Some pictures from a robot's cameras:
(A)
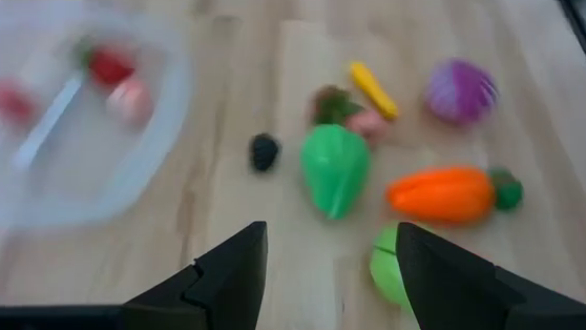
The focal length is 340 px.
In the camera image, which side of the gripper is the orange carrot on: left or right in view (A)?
Right

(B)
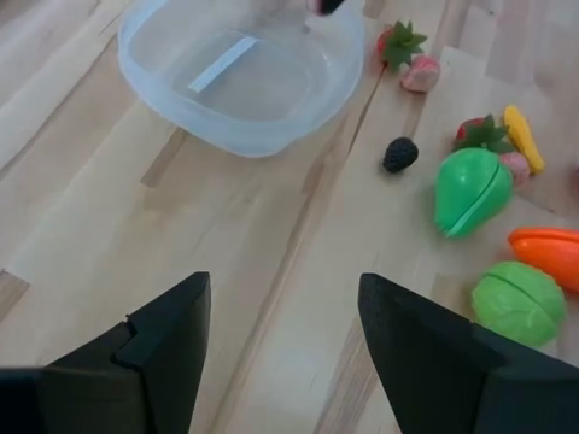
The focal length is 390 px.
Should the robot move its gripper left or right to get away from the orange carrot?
Left

